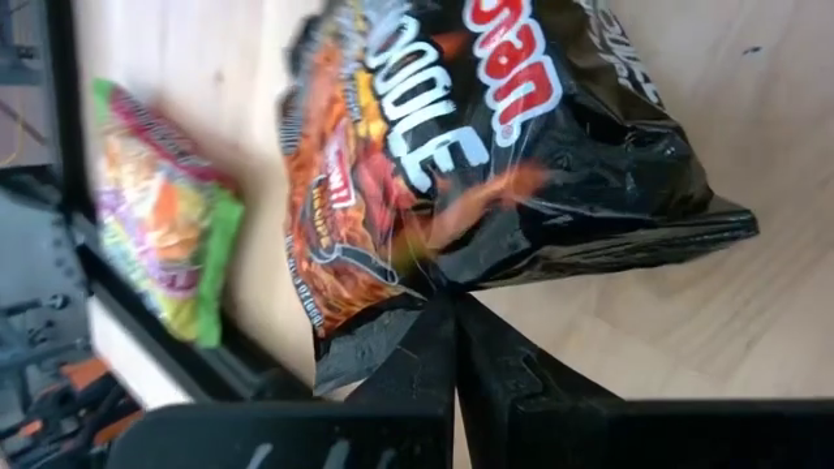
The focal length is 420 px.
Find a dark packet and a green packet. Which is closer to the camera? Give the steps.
Dark packet: at (507, 155), depth ~ 8.5 cm
Green packet: at (164, 248), depth ~ 22.8 cm
Comparison: 8.5 < 22.8
Closer: dark packet
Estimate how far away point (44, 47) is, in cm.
30.3
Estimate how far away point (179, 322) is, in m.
0.249
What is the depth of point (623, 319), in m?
0.140
